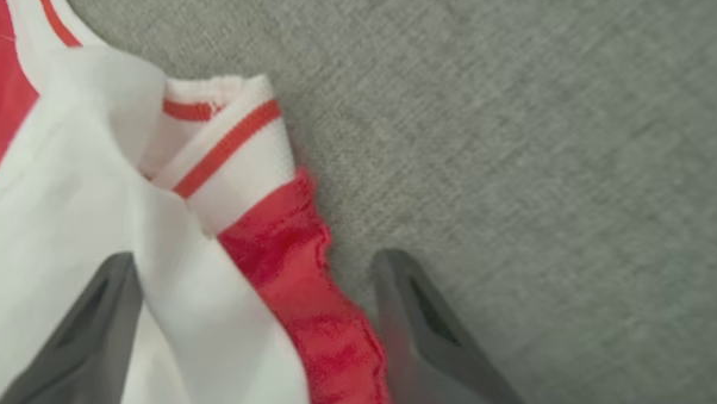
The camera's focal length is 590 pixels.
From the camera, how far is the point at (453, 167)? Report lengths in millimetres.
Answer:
99 mm.
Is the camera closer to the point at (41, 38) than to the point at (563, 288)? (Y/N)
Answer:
N.
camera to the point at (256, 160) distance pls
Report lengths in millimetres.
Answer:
107 mm.
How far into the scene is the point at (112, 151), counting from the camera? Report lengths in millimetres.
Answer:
97 mm.
